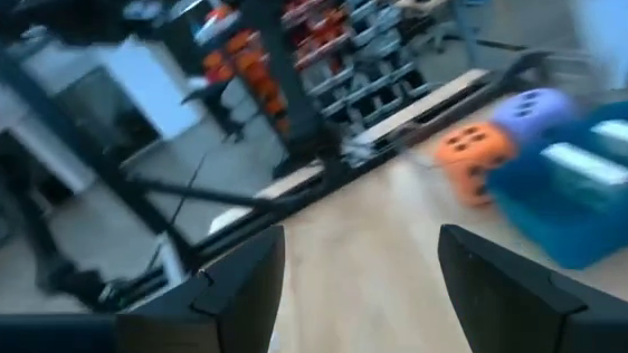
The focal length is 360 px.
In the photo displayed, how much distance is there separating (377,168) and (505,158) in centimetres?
29.6

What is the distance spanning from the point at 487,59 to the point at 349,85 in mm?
1359

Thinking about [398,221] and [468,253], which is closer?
[468,253]

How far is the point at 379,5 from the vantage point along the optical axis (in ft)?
7.01

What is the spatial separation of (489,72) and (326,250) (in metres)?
0.49

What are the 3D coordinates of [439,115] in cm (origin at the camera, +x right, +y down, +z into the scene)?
(25.0, -12.1, 71.1)

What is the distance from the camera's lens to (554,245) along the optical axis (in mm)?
338

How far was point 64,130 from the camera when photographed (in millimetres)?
617

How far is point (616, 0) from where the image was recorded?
1.57 m

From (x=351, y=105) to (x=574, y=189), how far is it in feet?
6.64

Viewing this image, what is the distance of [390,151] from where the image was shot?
0.71m

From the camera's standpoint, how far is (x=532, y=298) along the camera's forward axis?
2.44 inches

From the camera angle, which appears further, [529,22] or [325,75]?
[529,22]

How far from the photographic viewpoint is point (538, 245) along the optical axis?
0.38 meters

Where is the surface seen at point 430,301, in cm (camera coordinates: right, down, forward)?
(13.4, 14.3, 40.7)

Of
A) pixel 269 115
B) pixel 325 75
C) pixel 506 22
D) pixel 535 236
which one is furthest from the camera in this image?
pixel 506 22

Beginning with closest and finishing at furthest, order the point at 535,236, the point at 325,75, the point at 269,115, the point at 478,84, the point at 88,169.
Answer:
the point at 535,236
the point at 88,169
the point at 478,84
the point at 325,75
the point at 269,115

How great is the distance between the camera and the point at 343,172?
28.42 inches

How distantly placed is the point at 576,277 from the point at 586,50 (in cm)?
202.6

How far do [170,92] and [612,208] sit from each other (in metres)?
5.60

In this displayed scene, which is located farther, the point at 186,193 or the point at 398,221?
the point at 186,193

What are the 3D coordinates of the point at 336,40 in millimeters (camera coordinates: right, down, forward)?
(141, -831, 2209)

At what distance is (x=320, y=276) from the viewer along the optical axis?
1.795ft
